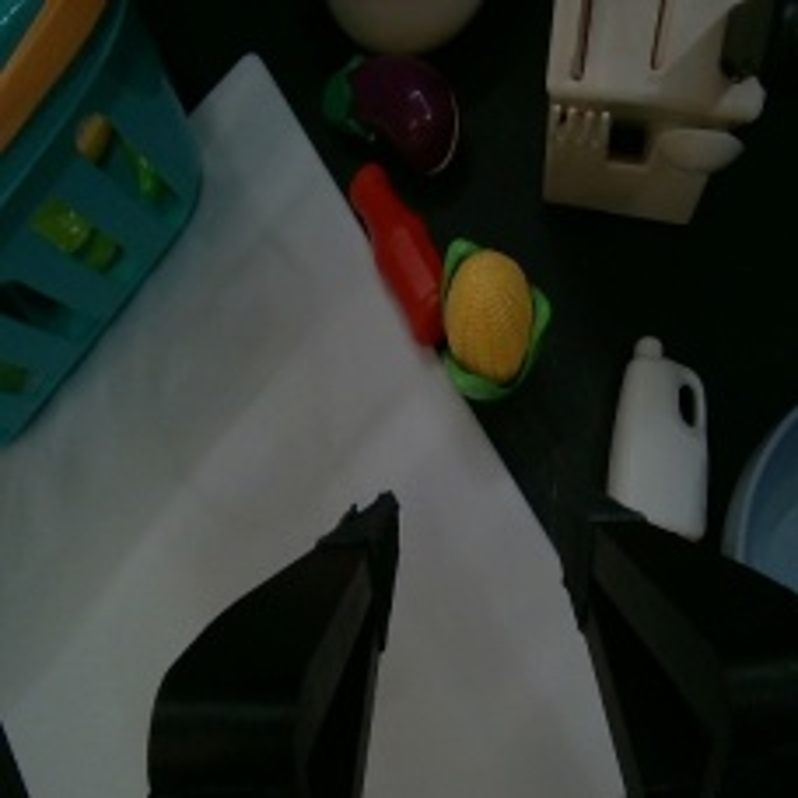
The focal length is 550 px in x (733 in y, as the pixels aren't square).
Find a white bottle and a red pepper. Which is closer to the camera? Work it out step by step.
White bottle: pixel (656, 439), depth ≈ 21.0 cm
Red pepper: pixel (407, 239), depth ≈ 23.4 cm
Depths: 21.0 < 23.4
Answer: white bottle
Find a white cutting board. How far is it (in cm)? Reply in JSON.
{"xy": [246, 456], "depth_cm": 25.8}
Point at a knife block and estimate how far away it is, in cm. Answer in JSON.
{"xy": [649, 89], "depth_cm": 16.0}
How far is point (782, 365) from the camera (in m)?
0.230
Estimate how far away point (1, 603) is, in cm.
26.7
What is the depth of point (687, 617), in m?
0.081
